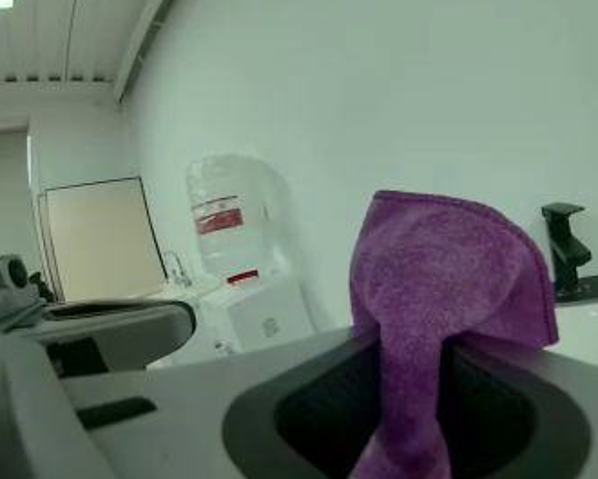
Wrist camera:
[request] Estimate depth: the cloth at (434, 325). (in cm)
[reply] 8.8 centimetres
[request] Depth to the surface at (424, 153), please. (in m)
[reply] 0.581 metres
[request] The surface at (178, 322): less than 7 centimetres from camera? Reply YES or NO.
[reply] NO
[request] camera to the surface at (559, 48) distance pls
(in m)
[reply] 0.283 metres
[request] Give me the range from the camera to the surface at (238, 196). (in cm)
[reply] 100.1 centimetres
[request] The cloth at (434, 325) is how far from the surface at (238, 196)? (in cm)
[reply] 96.6 centimetres
